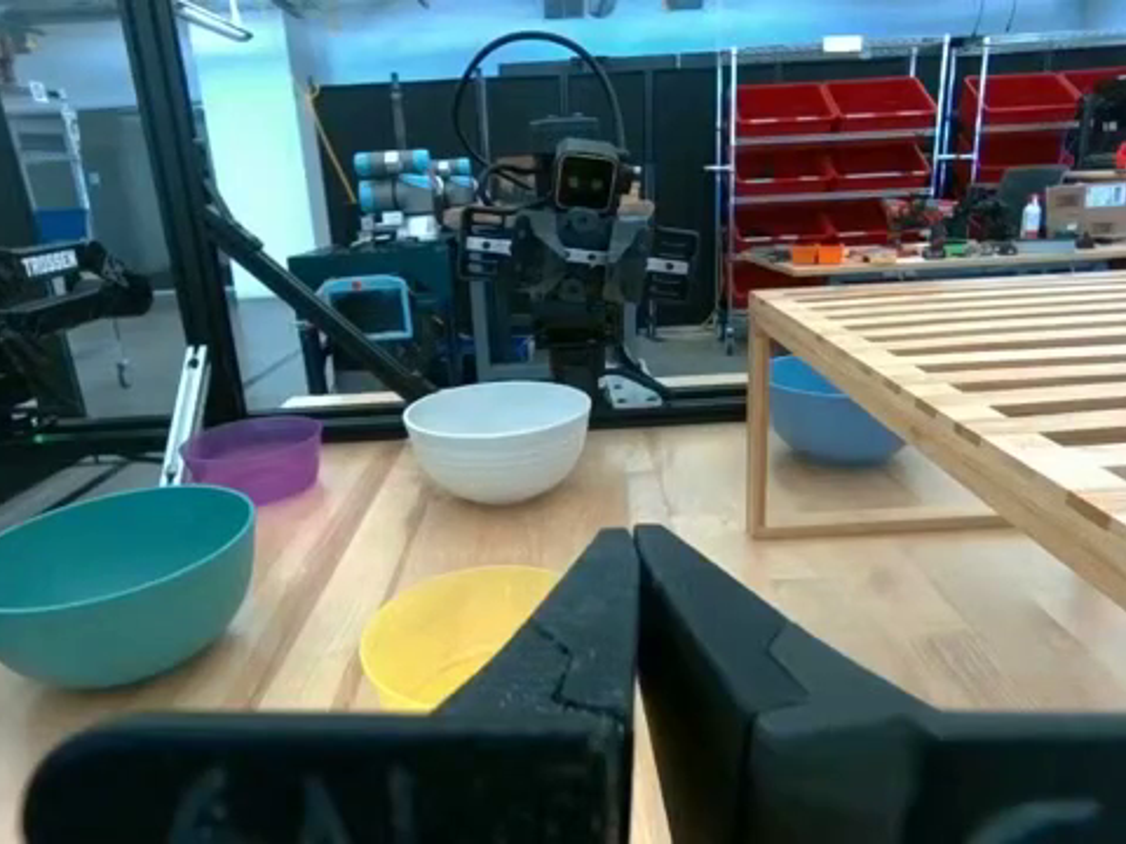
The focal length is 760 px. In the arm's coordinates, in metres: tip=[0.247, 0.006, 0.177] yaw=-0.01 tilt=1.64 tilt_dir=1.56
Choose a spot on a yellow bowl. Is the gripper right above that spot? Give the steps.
Yellow bowl: pixel (442, 629)
Where the gripper would land: below the picture
Gap right in the picture ≈ -0.079 m
Gap up in the picture ≈ 0.248 m
Picture right, in the arm's axes = (cos(yaw), sin(yaw)) = (cos(-0.01), sin(-0.01)) = (1.000, -0.010)
Picture up, in the arm's axes = (-sin(yaw), cos(yaw)) = (0.010, 1.000)
Move = gap right * picture right + gap up * picture up = -0.079 * (1.000, -0.010) + 0.248 * (0.010, 1.000) = (-0.077, 0.249) m
New position = tip + move = (0.247, 0.006) + (-0.077, 0.249) = (0.170, 0.255) m
Length of the move = sqrt((-0.077)^2 + 0.249^2) = 0.261 m
Lined up (within 0.02 m)? 0.261 >= 0.02, so no
